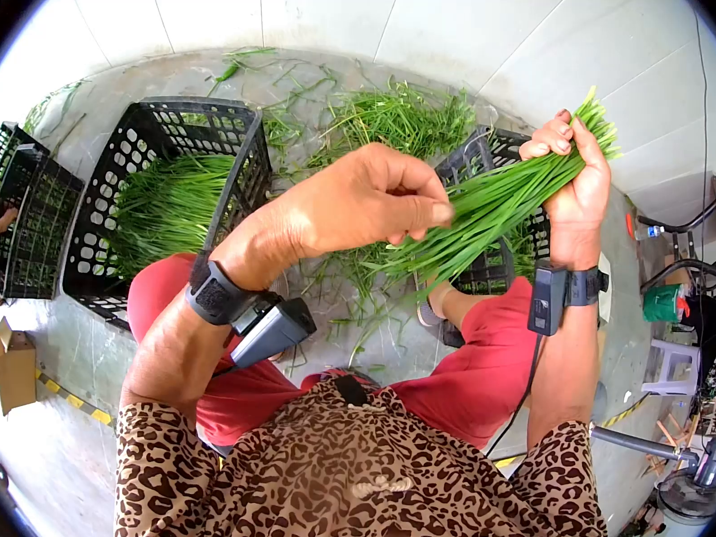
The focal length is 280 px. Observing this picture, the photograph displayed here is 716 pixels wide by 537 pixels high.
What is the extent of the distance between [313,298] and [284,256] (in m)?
0.48

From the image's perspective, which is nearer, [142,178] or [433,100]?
[142,178]

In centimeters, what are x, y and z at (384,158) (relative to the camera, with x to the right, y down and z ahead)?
(1.6, -6.9, 16.3)

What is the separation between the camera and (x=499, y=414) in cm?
28.1

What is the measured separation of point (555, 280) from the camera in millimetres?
194

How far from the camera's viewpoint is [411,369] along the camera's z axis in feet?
2.18

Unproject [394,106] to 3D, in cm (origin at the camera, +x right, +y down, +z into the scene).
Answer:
(10.5, -47.6, 70.6)

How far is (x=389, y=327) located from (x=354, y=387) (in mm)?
305

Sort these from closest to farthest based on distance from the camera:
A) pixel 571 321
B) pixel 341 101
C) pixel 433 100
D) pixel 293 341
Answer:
pixel 293 341, pixel 571 321, pixel 341 101, pixel 433 100

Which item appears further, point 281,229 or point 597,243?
point 597,243

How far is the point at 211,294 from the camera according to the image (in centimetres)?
15.8

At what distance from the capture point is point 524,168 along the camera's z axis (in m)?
0.20

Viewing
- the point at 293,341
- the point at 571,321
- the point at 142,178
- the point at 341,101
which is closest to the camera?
the point at 293,341

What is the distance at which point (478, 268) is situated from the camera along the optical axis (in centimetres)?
55.0

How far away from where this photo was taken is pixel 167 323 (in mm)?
163

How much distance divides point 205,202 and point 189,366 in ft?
1.54

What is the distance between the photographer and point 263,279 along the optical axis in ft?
0.58

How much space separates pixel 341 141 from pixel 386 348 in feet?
1.82

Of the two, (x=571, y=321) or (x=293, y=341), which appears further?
(x=571, y=321)

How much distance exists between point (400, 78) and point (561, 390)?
0.96 meters

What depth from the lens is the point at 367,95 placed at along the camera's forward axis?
2.397ft

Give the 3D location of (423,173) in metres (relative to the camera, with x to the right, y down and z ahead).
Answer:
(0.043, -0.063, 0.174)

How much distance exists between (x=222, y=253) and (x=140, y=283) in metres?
0.15
